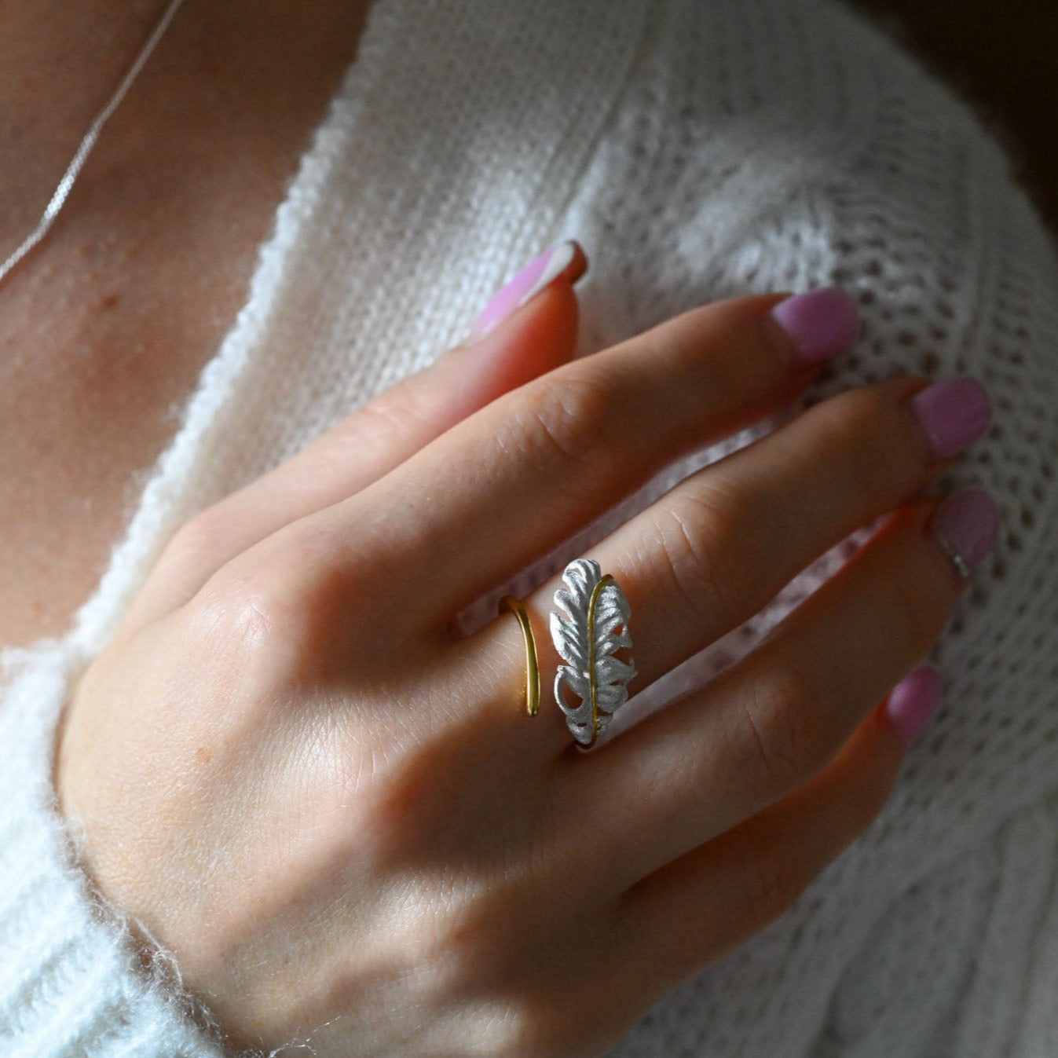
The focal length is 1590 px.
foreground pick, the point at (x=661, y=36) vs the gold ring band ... The gold ring band.
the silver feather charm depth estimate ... 21 cm.
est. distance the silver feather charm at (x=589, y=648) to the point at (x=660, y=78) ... 11 cm.
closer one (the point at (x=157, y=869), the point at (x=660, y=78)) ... The point at (x=157, y=869).
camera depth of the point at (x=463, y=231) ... 27 cm.
